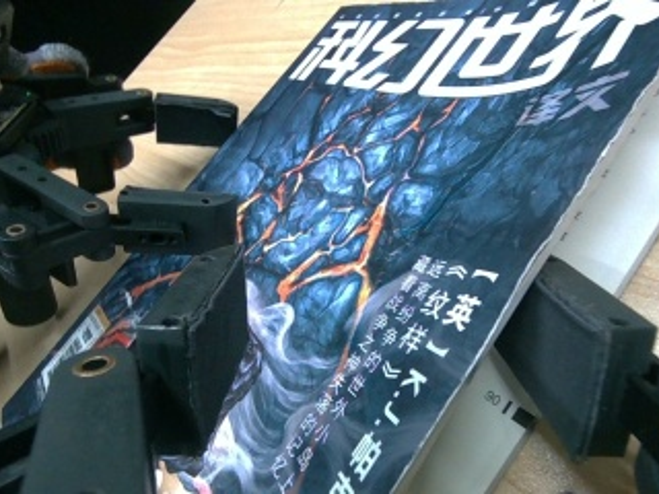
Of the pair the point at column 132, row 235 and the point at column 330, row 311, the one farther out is the point at column 132, row 235.
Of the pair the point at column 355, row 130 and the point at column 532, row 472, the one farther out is the point at column 355, row 130.
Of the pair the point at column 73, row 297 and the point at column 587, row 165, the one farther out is the point at column 73, row 297.
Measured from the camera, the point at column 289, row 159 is 7 inches away.
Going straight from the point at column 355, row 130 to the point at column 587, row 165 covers 3 inches.
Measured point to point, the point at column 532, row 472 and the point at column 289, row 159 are 5 inches apart.
